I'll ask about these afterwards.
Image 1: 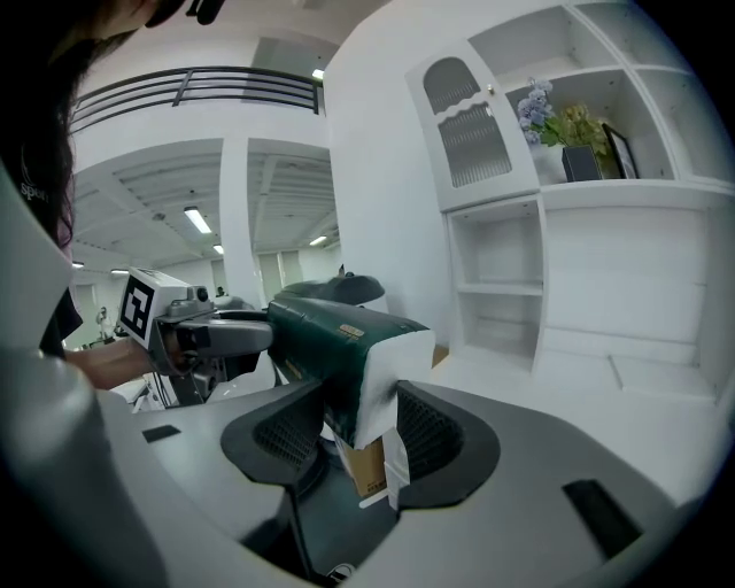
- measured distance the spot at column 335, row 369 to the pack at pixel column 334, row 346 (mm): 14
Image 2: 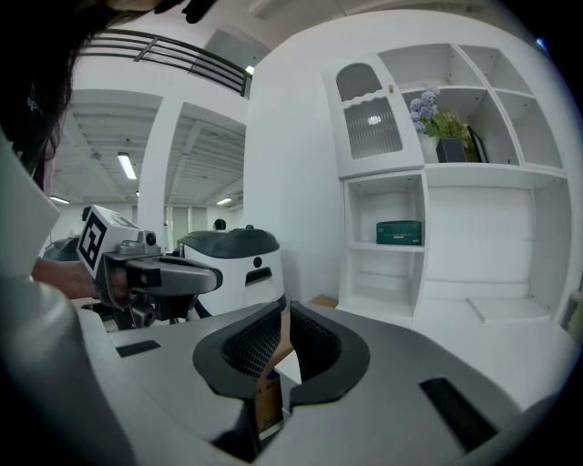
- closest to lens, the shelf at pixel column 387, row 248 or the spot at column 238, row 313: spot at column 238, row 313
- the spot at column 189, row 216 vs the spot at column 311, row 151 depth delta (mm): 4450
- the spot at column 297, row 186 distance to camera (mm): 955
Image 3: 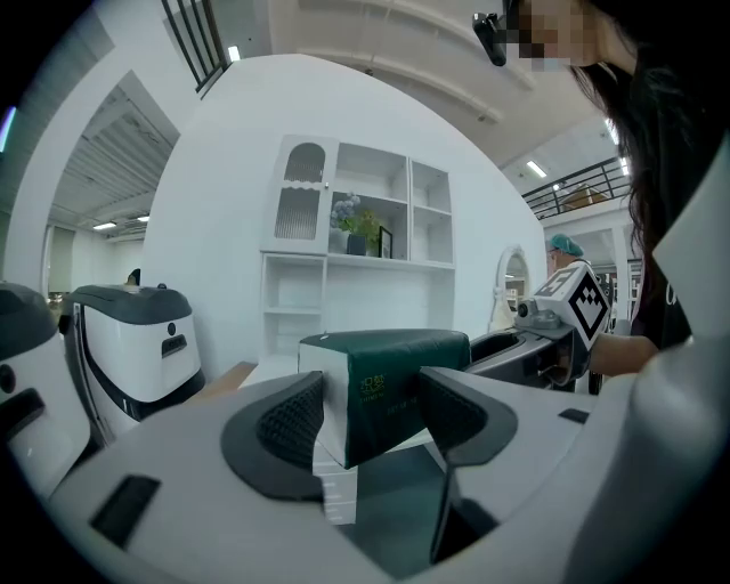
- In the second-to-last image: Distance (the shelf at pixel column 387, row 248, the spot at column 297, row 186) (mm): 726
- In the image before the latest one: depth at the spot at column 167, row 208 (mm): 4707
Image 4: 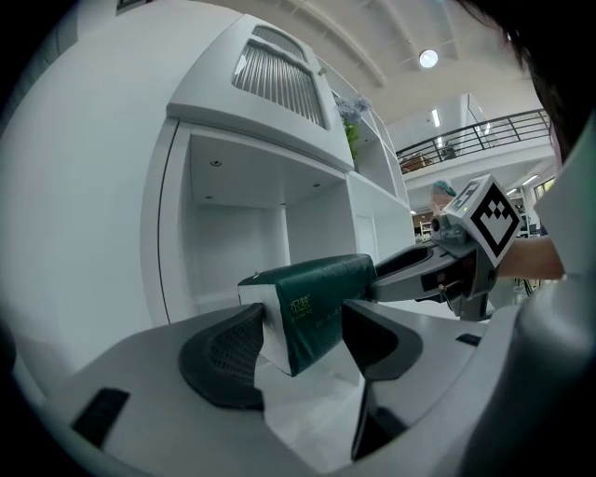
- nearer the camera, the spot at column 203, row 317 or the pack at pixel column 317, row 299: spot at column 203, row 317
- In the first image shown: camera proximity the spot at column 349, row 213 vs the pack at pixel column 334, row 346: pack at pixel column 334, row 346
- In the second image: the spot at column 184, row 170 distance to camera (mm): 2701
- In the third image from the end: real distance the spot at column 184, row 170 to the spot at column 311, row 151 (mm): 3428
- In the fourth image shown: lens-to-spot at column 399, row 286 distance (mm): 122
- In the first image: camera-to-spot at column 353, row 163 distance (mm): 1222
